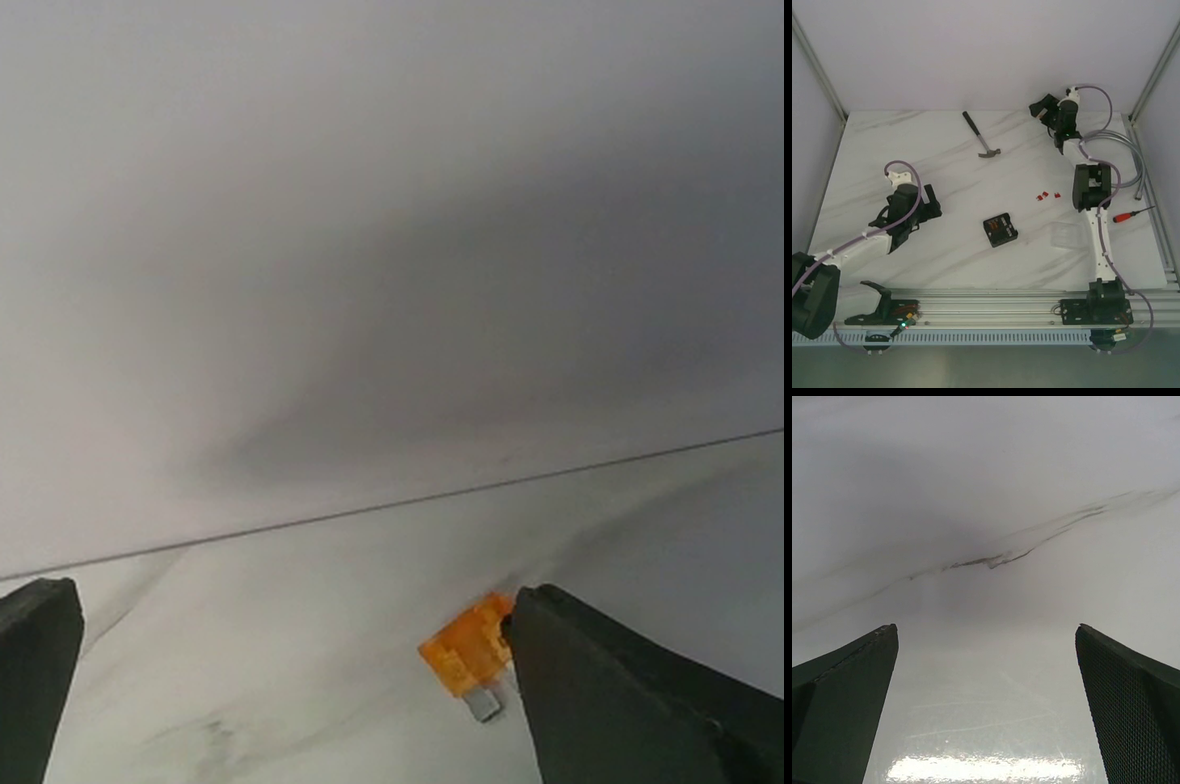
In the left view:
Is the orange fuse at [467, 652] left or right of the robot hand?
right
